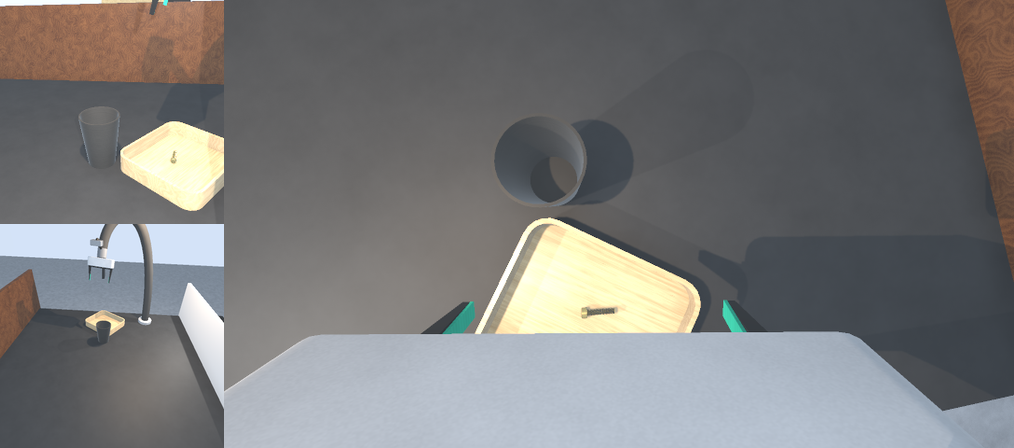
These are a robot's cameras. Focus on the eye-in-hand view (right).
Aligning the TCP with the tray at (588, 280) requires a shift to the left.
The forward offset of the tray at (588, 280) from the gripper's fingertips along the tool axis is 11.7 inches.
